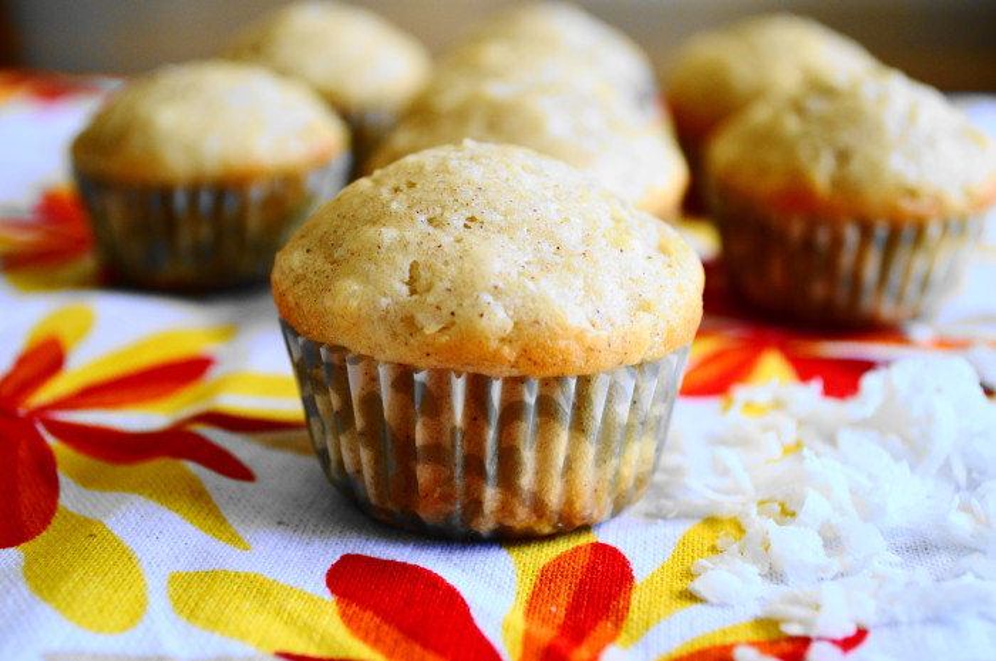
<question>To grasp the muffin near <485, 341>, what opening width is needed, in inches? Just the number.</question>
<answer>2.7</answer>
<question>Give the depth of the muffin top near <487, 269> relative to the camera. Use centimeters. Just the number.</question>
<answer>24.6</answer>
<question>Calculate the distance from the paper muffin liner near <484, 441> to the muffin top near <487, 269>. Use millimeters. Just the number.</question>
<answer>28</answer>
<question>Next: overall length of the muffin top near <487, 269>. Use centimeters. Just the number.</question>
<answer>6.9</answer>
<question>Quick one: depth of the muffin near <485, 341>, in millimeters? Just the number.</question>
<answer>241</answer>
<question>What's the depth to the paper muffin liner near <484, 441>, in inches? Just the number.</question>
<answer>9.9</answer>
